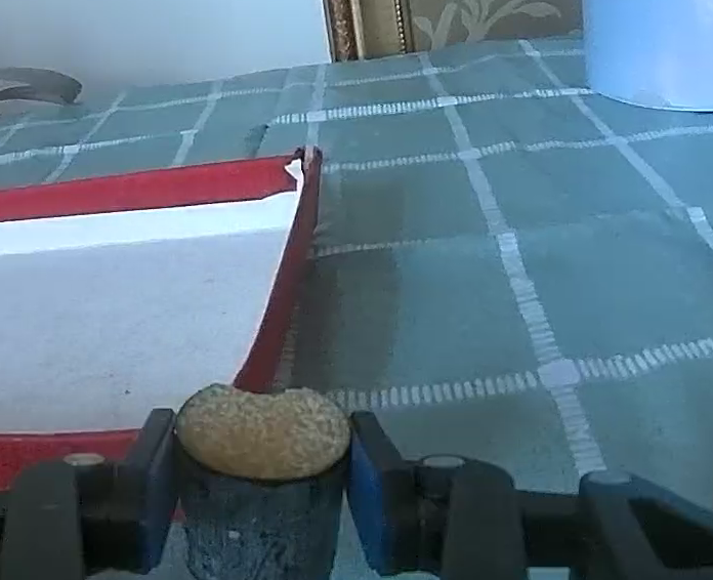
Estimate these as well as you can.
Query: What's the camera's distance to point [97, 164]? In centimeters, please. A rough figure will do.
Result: Point [97, 164] appears at a camera distance of 49 centimeters.
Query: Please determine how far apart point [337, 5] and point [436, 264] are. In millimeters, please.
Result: The real-world distance between point [337, 5] and point [436, 264] is approximately 479 millimeters.
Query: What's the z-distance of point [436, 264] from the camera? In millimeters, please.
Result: The depth of point [436, 264] is 320 millimeters.
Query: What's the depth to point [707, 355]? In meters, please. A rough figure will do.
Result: The z-distance from the camera to point [707, 355] is 0.24 meters.
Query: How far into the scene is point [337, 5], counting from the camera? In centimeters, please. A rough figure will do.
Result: From the lens, point [337, 5] is about 71 centimeters away.
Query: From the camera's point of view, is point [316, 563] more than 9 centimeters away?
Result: yes
